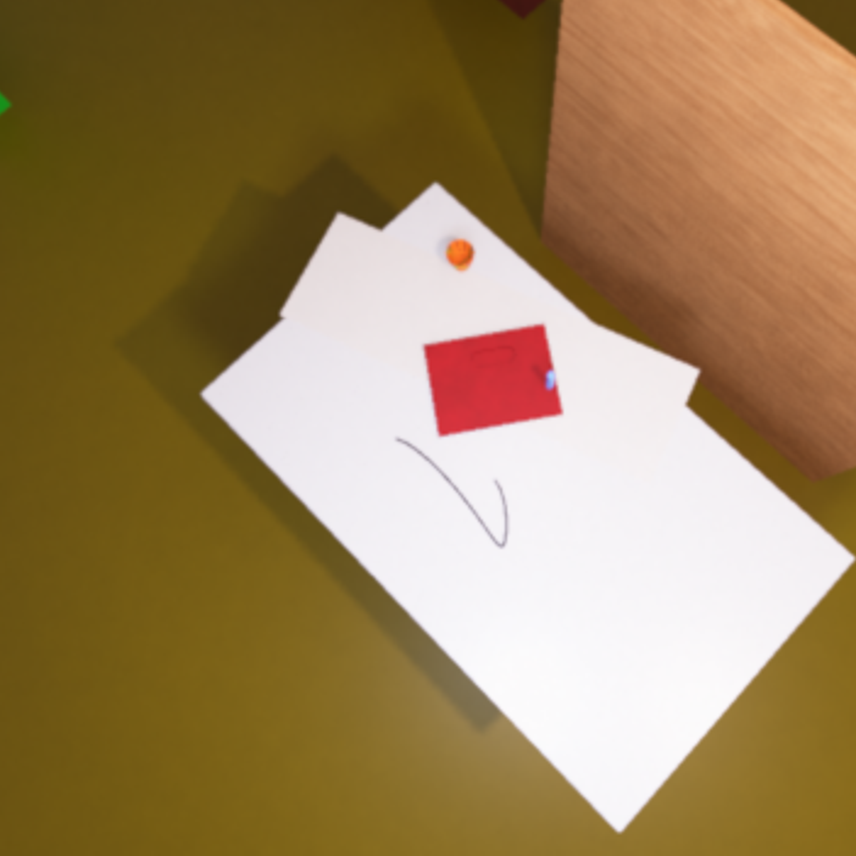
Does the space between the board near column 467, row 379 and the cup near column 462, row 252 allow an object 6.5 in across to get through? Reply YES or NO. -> NO
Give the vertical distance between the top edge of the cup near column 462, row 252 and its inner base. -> 1.3 in
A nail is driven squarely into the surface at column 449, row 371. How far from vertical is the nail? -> 0°
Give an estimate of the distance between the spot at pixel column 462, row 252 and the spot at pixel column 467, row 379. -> 8.9 in
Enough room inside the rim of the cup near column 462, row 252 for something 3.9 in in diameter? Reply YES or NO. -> NO
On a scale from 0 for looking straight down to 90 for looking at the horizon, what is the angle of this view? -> 14°
